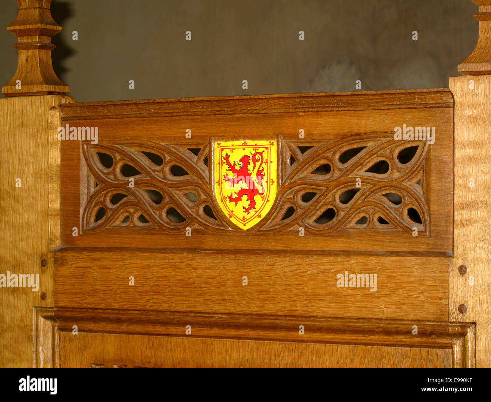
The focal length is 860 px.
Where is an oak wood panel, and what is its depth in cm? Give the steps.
Position in the image: (263, 281)
Edge pixels: (57, 278), (446, 289)
Apparent size = sqrt((446 - 57)^2 + (289 - 278)^2) = 389 px
Physical size ≈ 55.0 cm
Distance = focal length * physical size / apparent size = 860 * 55.0 / 389 = 121.6 cm
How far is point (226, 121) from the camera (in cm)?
122.8
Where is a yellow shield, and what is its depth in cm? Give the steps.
Position in the image: (245, 179)
Edge pixels: (245, 141), (246, 228)
Apparent size = sqrt((246 - 245)^2 + (228 - 141)^2) = 87 px
Physical size ≈ 12.4 cm
Distance = focal length * physical size / apparent size = 860 * 12.4 / 87 = 122.6 cm
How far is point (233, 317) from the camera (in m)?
1.23
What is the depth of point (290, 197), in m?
1.22
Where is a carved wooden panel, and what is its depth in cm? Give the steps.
Position in the image: (309, 178)
Edge pixels: (61, 178), (450, 172)
Apparent size = sqrt((450 - 61)^2 + (178 - 172)^2) = 389 px
Physical size ≈ 55.0 cm
Distance = focal length * physical size / apparent size = 860 * 55.0 / 389 = 121.6 cm
